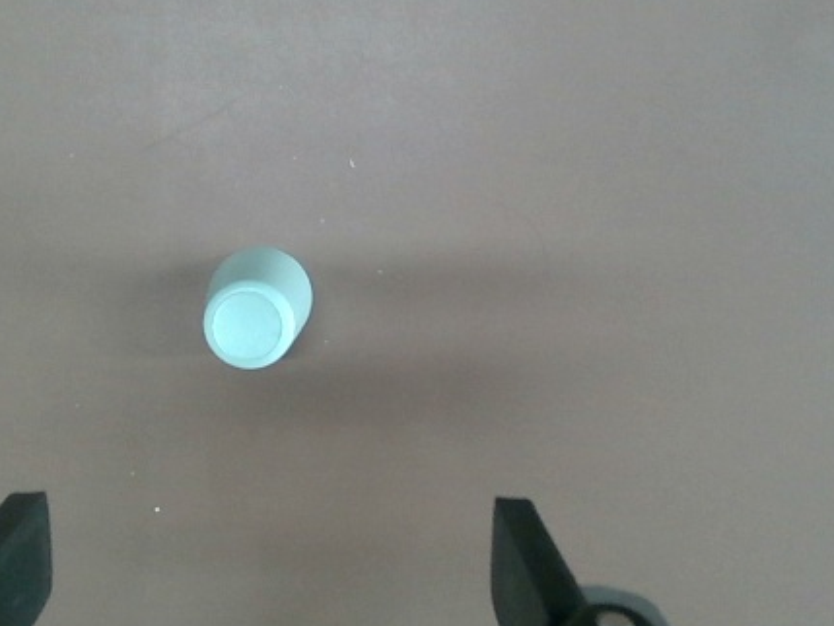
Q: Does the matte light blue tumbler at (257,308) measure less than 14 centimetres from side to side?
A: yes
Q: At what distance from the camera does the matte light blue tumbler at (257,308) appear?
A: Maybe 18 inches.
